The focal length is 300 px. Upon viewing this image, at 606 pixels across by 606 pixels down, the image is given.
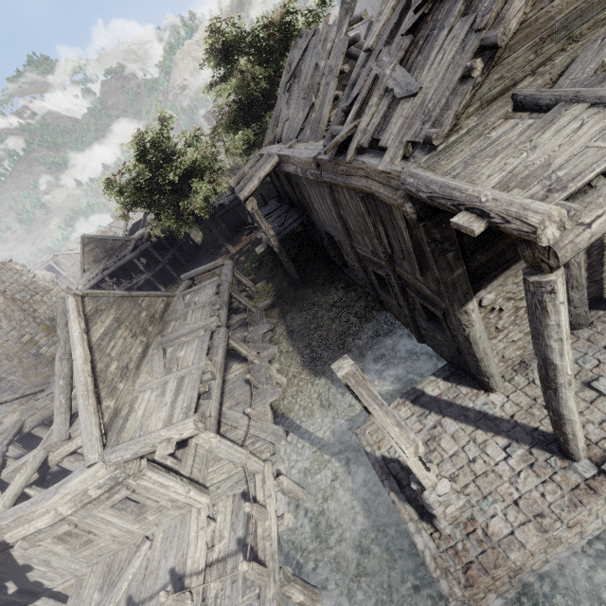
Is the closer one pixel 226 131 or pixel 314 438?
pixel 314 438

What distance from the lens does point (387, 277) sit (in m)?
9.17

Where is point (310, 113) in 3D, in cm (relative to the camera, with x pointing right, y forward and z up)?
(28, 1178, 738)

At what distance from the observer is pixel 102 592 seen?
8.59 meters

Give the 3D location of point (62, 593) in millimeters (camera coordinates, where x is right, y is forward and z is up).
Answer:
(-7972, 10023, -9601)

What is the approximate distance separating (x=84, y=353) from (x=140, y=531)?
5.51 metres

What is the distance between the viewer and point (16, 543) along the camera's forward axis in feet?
28.1

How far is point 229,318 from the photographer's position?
16.9m

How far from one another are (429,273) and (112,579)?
12106 mm

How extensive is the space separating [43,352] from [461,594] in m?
26.9

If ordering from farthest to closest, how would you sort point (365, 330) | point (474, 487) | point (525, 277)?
point (365, 330) > point (474, 487) > point (525, 277)

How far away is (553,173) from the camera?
3871 mm

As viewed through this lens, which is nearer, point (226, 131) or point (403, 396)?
point (403, 396)

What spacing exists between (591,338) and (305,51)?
49.6ft

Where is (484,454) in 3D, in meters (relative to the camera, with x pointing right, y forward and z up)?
(4.02, 6.71, -3.35)

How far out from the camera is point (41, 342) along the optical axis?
2180 centimetres

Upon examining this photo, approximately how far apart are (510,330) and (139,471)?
9.93 meters

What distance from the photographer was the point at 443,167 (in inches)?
195

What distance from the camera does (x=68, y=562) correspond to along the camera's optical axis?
30.1ft

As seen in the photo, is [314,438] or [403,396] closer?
[403,396]

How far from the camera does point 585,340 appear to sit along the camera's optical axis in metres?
7.31

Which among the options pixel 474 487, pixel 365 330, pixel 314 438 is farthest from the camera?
pixel 365 330

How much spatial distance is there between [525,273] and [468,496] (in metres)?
4.99
